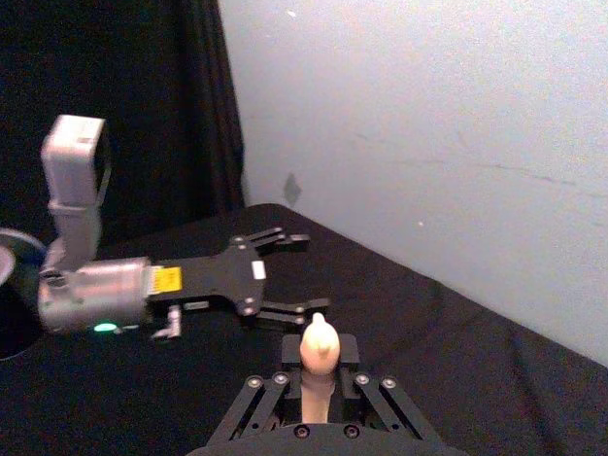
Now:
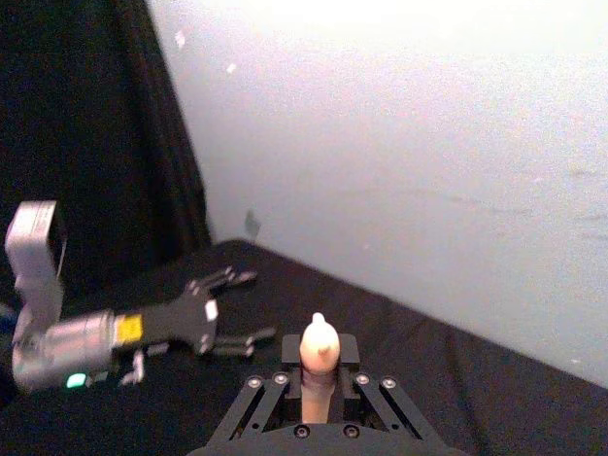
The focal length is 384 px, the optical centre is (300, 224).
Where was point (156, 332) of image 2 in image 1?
[196, 286]
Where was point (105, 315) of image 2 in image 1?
[142, 261]
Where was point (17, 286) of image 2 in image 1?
[53, 209]
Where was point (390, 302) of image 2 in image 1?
[442, 287]
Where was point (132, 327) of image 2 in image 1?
[170, 278]
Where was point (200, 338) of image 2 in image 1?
[244, 300]
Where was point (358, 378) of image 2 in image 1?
on the gripper
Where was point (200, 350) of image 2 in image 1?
[244, 313]
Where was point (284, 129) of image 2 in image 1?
[344, 85]
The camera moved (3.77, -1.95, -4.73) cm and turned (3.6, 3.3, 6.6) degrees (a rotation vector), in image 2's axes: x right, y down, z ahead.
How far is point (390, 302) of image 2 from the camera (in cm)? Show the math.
Match in image 1: (442, 287)
Lens distortion: small
Without the rotation = (442, 287) rotated by (-3.6, -3.3, -6.6) degrees = (426, 295)
Parallax in x = 426 - 390 = 36 px
Pixels from centre = 426 - 300 = 126 px
Depth = (focal length × move right - pixels from centre × move ahead) / parallax = (384 × 3.77 - 126 × (-4.73)) / 36 = (1447.68 - (-595.98)) / 36 = 2043.66 / 36 = 56.8 cm
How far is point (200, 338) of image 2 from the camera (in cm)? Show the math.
Match in image 1: (244, 300)
Lens distortion: small
Without the rotation = (244, 300) rotated by (-3.6, -3.3, -6.6) degrees = (231, 334)
Parallax in x = 231 - 200 = 31 px
Pixels from centre = 231 - 300 = -69 px
Depth = (focal length × move right - pixels from centre × move ahead) / parallax = (384 × 3.77 - (-69) × (-4.73)) / 31 = (1447.68 - 326.37) / 31 = 1121.31 / 31 = 36.2 cm
